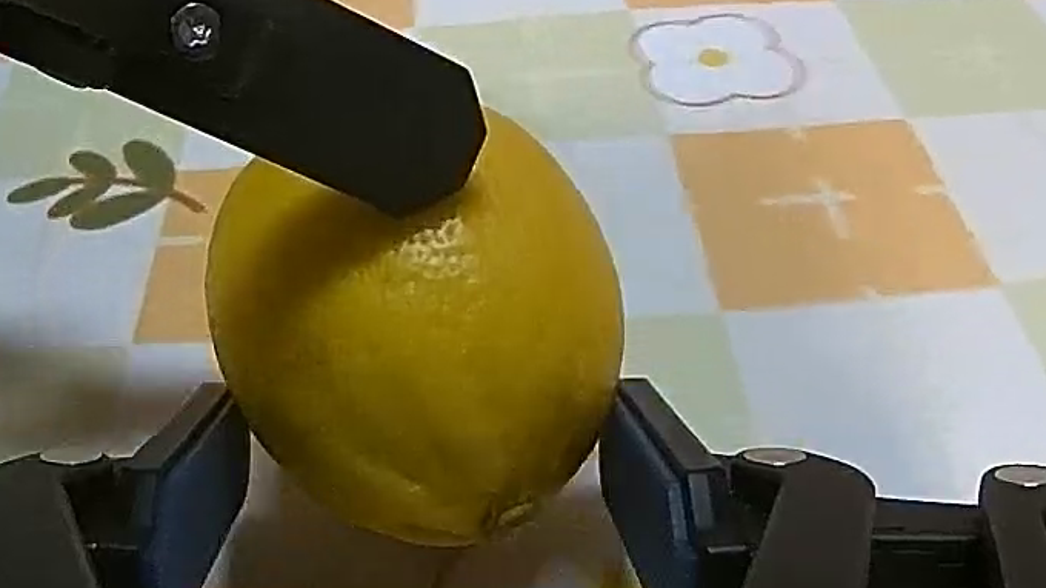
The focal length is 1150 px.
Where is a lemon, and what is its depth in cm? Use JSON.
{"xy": [429, 365], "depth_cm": 11.6}
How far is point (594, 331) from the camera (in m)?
0.13
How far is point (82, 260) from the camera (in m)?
0.23
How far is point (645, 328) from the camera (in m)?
0.20
